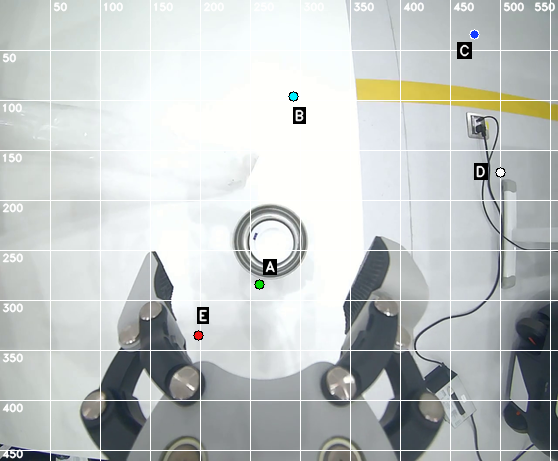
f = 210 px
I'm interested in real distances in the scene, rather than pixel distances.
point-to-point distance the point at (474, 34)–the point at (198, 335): 68in
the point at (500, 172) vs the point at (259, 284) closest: the point at (259, 284)
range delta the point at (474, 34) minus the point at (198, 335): 29in
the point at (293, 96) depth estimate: 9in
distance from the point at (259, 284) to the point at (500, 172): 53in
